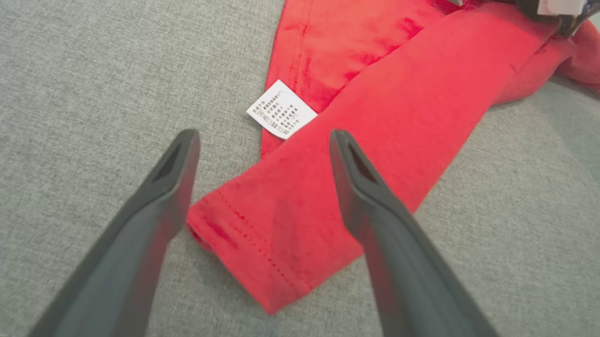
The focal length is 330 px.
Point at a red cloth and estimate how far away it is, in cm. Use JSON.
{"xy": [401, 63], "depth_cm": 19.4}
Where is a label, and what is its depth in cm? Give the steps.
Location: (282, 113)
Opposite edges: (263, 94), (298, 129)
Apparent size = sqrt((298 - 263)**2 + (129 - 94)**2) = 49 px
Real size ~ 2.5 cm
Depth = focal length * real size / apparent size = 330 * 2.5 / 49 = 16.8 cm
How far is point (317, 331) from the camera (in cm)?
12.9
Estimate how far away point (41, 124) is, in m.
0.134
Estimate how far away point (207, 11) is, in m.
0.191
